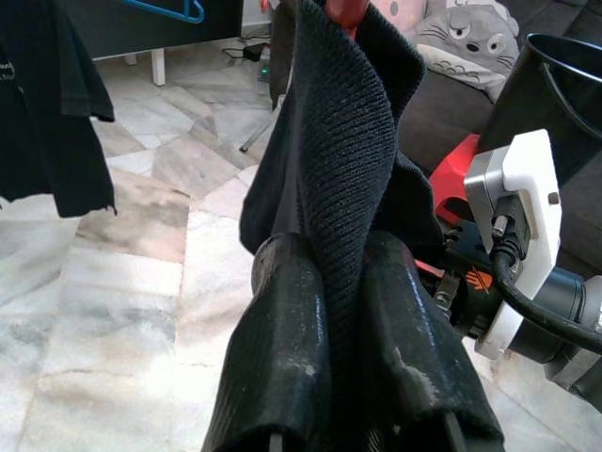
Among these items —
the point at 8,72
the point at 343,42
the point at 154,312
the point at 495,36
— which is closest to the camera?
the point at 343,42

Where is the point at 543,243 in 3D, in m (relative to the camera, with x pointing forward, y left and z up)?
(0.160, -0.100, -0.008)

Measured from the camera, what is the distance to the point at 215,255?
3.618 feet

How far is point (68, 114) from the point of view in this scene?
64.7 centimetres

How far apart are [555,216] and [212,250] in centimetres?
102.7

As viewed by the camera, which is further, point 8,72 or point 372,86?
point 8,72

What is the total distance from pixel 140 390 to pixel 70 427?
13.6cm

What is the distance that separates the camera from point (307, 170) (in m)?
0.075

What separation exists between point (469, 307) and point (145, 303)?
0.920m

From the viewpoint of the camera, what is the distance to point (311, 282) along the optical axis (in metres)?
0.067

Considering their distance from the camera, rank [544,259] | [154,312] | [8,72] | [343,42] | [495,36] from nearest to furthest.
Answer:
1. [343,42]
2. [544,259]
3. [8,72]
4. [154,312]
5. [495,36]

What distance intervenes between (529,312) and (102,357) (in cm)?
93.5

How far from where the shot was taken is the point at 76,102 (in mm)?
641

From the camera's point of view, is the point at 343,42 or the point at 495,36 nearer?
the point at 343,42

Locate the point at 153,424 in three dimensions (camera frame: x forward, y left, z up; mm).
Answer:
(781, 312, -412)

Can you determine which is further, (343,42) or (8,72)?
(8,72)

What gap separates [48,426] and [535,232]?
0.921m

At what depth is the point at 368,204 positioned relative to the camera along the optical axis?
73 mm

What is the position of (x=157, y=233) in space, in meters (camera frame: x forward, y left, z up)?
(1.113, 0.431, -0.027)

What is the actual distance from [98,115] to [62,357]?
533 millimetres

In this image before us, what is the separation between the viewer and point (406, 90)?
91mm

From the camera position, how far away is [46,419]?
748mm

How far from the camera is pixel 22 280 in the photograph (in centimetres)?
92.7
